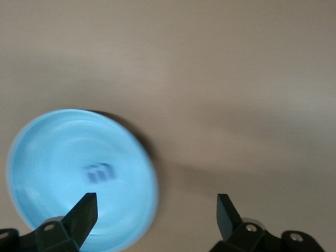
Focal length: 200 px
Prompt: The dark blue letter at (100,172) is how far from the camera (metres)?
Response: 0.271 m, roughly.

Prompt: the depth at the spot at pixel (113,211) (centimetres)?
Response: The spot at pixel (113,211) sits about 28.2 cm away.

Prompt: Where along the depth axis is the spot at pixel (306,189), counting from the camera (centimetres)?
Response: It's roughly 25.1 cm from the lens.

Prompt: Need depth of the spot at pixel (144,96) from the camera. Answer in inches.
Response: It's roughly 10.0 in from the lens.

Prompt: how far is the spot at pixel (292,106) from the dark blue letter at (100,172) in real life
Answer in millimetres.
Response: Roughly 253 mm in a straight line.

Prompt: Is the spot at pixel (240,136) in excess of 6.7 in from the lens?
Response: yes

